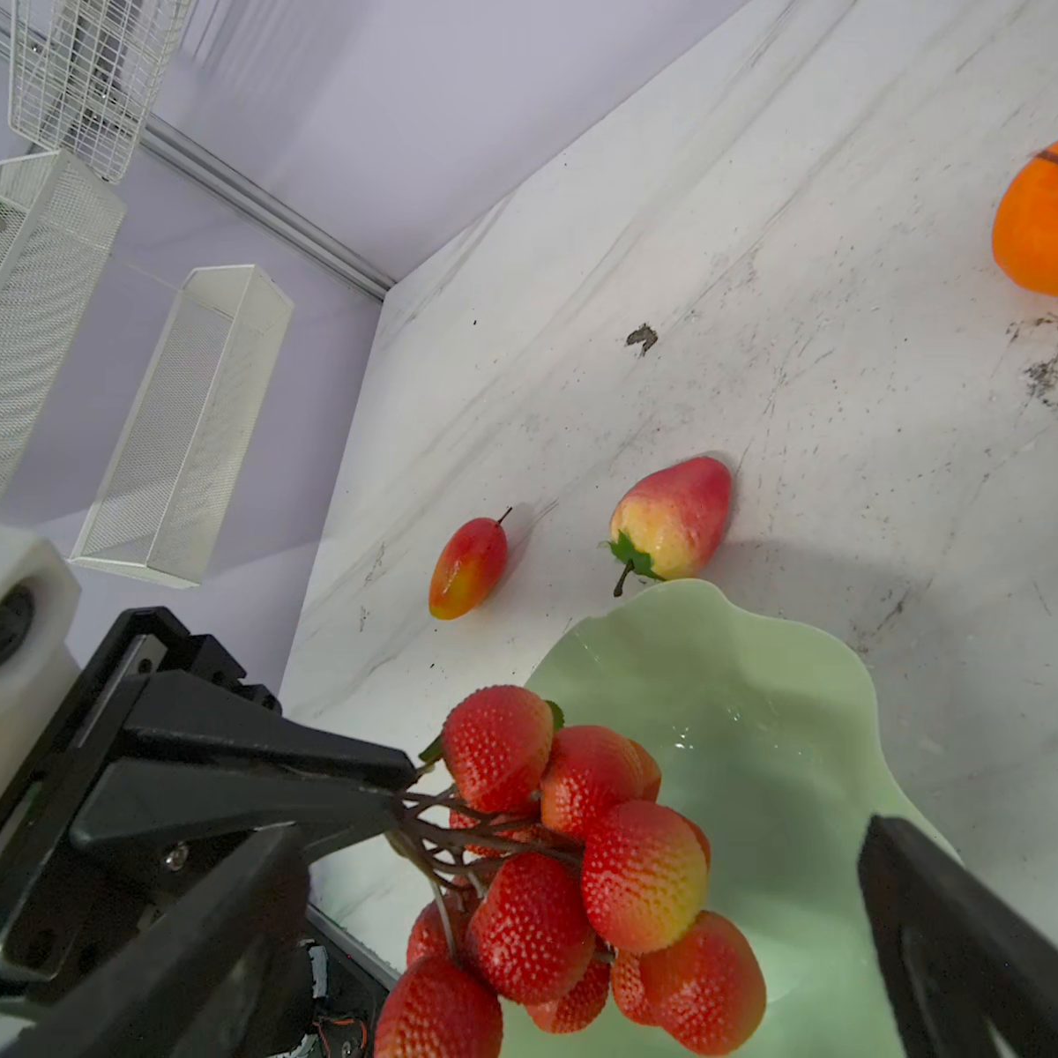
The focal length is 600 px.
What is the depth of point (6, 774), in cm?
16.0
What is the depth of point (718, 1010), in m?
0.179
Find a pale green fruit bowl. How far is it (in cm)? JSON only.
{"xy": [737, 692], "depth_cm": 28.3}
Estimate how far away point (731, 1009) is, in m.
0.179
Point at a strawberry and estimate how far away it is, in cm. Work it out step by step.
Pixel: (443, 1019)
Edges: (383, 1006), (500, 1006)
Span in pixels = 500 − 383 = 117 px
Actual span ≈ 3.4 cm
Depth = focal length × actual span / span in pixels = 600 × 3.4 / 117 = 17.4 cm
